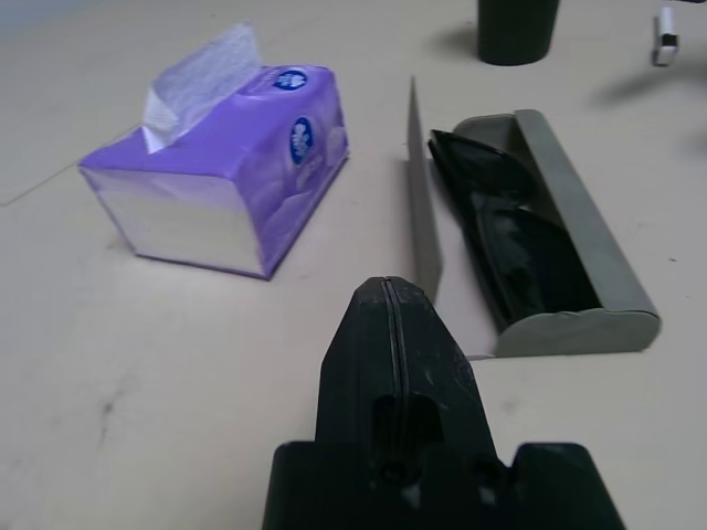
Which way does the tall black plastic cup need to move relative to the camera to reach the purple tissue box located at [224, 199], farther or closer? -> Closer
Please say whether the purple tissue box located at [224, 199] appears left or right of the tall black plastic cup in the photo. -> Left
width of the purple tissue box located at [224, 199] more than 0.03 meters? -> Yes
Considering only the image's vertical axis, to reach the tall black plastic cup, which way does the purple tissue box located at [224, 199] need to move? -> Up
